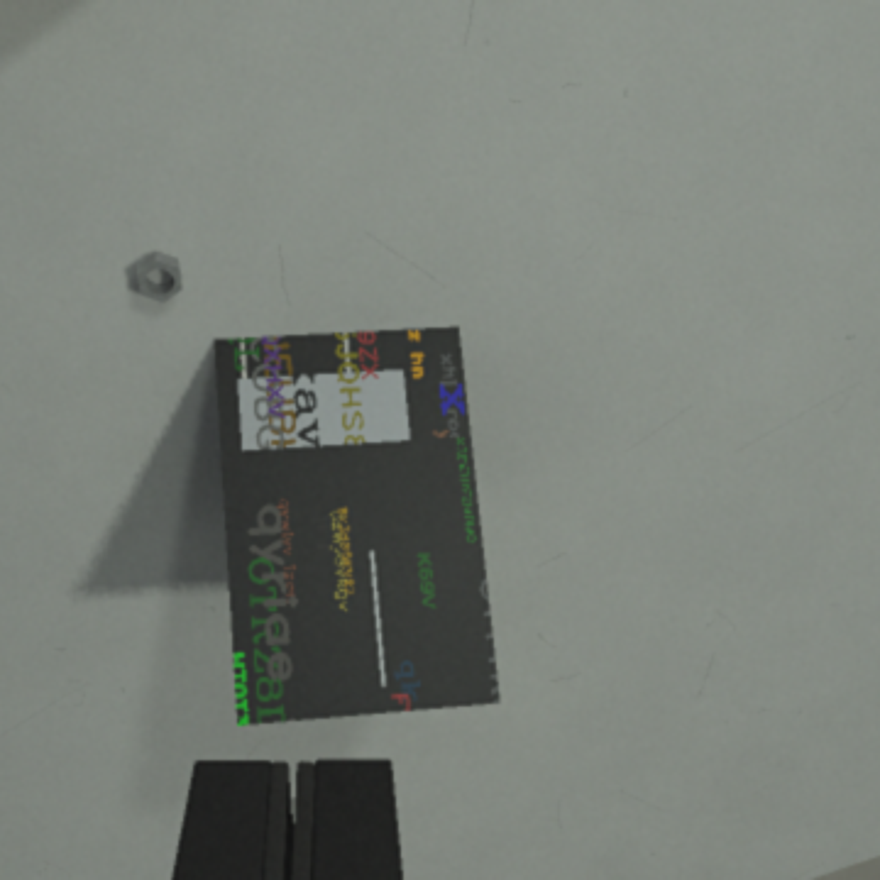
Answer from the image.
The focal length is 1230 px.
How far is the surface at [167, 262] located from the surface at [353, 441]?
61 mm

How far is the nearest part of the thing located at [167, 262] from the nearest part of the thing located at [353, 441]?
17 mm

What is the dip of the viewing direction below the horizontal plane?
53 deg

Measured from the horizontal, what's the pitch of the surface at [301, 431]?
50 deg

